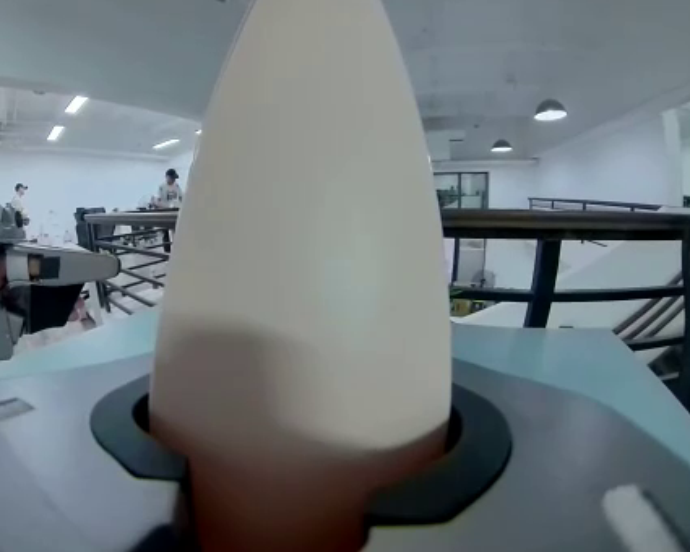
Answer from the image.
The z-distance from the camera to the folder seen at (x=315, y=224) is 6cm.
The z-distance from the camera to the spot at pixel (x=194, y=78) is 175cm.
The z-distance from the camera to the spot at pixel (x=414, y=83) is 343cm.
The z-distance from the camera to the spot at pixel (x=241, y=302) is 5cm.
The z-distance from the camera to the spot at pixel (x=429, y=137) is 482cm.
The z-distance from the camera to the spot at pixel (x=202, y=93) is 195cm.
